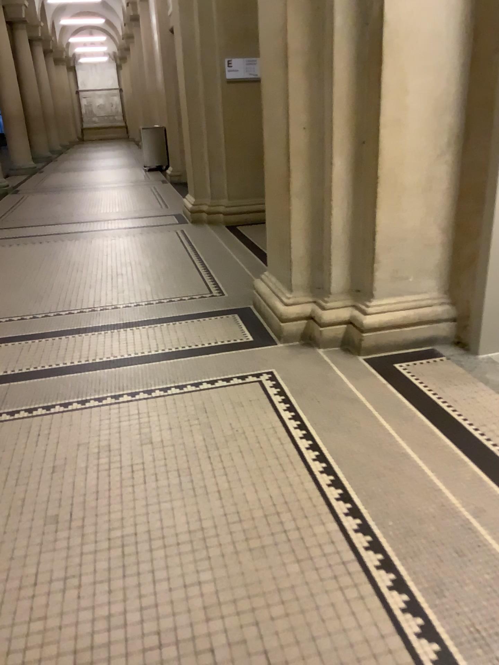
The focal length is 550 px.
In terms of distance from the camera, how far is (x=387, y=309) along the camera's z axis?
9.77 ft

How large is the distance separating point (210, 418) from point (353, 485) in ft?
2.49

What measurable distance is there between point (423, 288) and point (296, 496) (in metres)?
1.57

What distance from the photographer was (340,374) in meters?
2.84

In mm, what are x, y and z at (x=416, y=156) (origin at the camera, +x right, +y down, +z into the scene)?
(842, -852, 2758)

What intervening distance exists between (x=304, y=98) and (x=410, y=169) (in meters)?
0.65

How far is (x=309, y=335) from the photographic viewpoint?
10.4ft

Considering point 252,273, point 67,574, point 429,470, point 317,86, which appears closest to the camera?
point 67,574

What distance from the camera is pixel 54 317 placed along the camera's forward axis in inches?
154

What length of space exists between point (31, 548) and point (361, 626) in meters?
1.06

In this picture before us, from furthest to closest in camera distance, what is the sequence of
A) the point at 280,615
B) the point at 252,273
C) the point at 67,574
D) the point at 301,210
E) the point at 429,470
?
the point at 252,273 → the point at 301,210 → the point at 429,470 → the point at 67,574 → the point at 280,615

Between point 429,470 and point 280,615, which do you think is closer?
point 280,615

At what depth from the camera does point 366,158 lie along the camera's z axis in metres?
2.77

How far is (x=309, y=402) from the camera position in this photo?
2570 millimetres

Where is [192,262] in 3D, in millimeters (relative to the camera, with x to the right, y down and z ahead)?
(-497, -558, 4867)

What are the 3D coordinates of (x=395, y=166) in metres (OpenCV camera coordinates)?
(0.73, -0.80, 2.74)

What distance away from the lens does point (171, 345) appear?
331 centimetres

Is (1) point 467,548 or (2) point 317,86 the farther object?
(2) point 317,86

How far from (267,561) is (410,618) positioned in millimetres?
435

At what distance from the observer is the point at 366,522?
5.90ft

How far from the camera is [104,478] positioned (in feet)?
6.90

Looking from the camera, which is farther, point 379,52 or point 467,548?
point 379,52

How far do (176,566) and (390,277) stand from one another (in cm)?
191
